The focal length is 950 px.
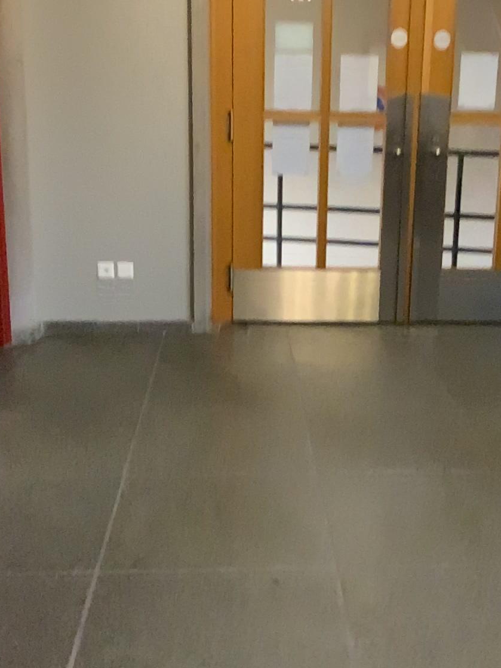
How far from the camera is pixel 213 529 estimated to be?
3014 millimetres

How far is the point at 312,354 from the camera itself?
4.90 metres

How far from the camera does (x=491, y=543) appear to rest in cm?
294

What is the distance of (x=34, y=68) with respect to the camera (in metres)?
4.84

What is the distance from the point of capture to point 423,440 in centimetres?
373

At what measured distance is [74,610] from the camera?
8.48 ft

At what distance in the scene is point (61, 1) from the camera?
15.8 ft

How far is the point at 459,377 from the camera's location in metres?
4.53

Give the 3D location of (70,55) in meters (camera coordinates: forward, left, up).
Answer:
(4.88, 0.92, 1.43)

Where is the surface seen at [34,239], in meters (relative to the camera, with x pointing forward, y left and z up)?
(4.98, 1.12, 0.50)

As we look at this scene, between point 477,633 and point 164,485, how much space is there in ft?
4.12

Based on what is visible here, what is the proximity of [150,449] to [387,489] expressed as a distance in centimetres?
92

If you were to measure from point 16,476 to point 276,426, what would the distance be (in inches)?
40.5

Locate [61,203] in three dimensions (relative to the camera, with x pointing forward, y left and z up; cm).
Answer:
(499, 98, 68)

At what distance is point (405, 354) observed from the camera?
491 centimetres
